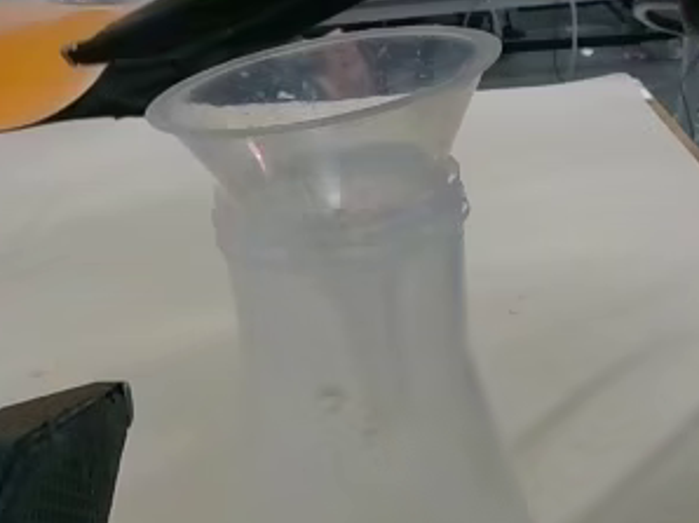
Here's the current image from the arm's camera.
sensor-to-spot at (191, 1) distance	170 mm.
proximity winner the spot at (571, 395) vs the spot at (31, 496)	The spot at (31, 496).
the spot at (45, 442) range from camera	77 mm.
